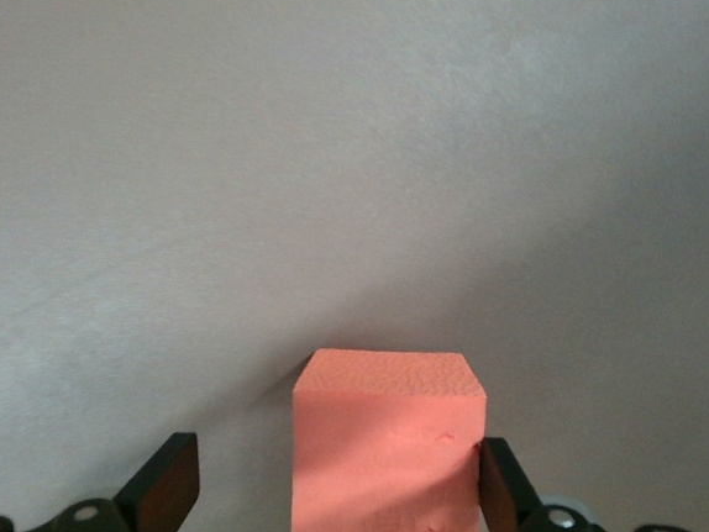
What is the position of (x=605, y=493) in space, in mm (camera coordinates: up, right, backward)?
(-100, 110, -202)

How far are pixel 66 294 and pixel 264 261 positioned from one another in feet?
0.258

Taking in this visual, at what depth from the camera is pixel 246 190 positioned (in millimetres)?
189

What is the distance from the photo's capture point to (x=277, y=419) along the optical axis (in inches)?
7.69

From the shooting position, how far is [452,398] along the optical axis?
14.2cm

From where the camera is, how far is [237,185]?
0.619 feet

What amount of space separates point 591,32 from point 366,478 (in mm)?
187

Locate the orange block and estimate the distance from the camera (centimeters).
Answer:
(389, 456), 14.3 centimeters

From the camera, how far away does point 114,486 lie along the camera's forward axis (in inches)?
7.68

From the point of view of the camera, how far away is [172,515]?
0.427 feet

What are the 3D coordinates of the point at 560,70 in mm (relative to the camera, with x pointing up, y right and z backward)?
(78, 82, -189)

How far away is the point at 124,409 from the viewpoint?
19.3 cm

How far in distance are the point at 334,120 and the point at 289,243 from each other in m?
0.051

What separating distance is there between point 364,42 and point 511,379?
148mm

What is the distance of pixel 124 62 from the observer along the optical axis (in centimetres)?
18.4
